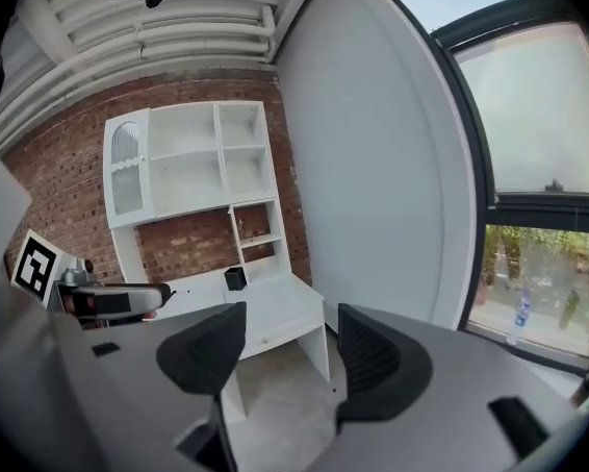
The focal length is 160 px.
Along the viewing direction, how far away is point (200, 181) (metres)? A rough figure will do. Number only. 0.97
I'd like the distance from the camera to point (323, 118). (Unit: metres) A rough figure will do. Number only. 0.85
Is the gap between the camera and point (399, 304) smaller than 2m? yes
How far does point (304, 187) sit from point (323, 118) (metres)? A rough figure will do. Number only. 0.56
Which one is more in the foreground, point (389, 240) or point (277, 248)? point (389, 240)
